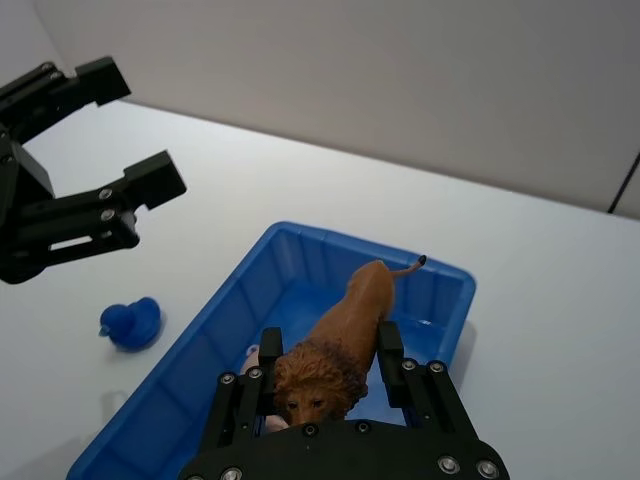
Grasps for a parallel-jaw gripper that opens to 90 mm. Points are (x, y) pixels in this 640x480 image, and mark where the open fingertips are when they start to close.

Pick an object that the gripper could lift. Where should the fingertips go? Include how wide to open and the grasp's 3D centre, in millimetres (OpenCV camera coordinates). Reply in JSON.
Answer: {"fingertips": [[103, 352], [160, 296]], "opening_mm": 70, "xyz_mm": [-174, 78, 369]}

